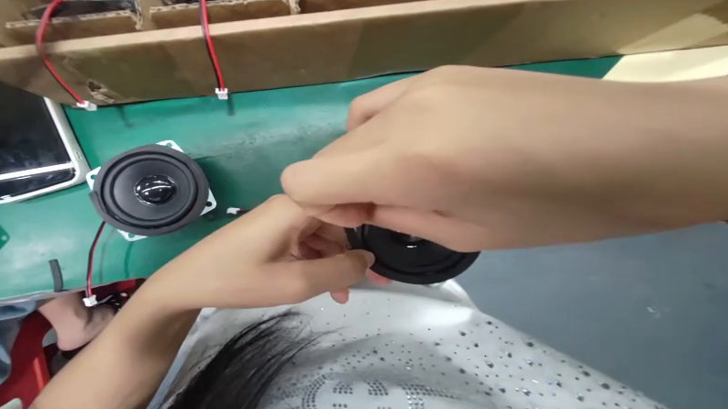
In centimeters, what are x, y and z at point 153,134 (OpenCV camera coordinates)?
(-14.7, -6.5, 16.7)

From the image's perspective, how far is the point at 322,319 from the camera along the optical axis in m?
0.240

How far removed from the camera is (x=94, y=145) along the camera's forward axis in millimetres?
159

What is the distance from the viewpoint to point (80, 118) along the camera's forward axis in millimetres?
154

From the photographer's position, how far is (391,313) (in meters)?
0.255

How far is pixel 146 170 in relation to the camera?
0.472 feet

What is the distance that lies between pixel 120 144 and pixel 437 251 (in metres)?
0.226

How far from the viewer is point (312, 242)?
0.175 meters

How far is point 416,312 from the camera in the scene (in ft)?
0.842

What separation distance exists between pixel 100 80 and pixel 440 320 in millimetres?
319

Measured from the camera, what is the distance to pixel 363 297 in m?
0.252

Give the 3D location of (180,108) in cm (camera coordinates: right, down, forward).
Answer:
(-12.8, -9.0, 16.9)

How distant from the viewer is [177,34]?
0.102 meters

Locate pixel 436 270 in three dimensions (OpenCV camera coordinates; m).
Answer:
(0.037, 0.048, 0.178)
